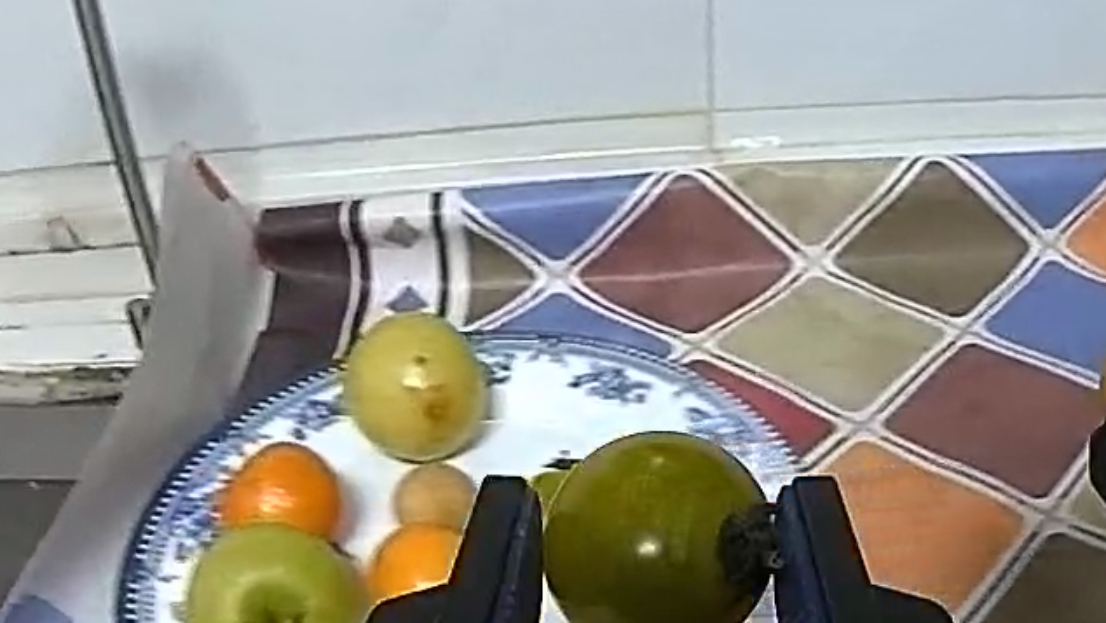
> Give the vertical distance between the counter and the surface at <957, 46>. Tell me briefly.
Its height is 8.4 centimetres.
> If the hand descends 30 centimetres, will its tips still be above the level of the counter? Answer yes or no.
no
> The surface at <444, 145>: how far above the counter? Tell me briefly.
Its height is 5.2 centimetres.
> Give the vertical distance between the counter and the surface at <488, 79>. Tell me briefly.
Its height is 8.0 centimetres.
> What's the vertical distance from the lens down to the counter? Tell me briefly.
The camera is at 24.8 centimetres.
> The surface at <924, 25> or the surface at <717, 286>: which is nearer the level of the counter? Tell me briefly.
It's the surface at <717, 286>.
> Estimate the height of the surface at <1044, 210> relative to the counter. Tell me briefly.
It's 2.0 centimetres up.
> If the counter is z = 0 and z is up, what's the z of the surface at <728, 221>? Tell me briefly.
It's 2.3 centimetres up.
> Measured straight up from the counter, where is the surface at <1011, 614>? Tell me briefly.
Its height is 0.0 centimetres.
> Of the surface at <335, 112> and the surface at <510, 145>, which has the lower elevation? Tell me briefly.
It's the surface at <510, 145>.
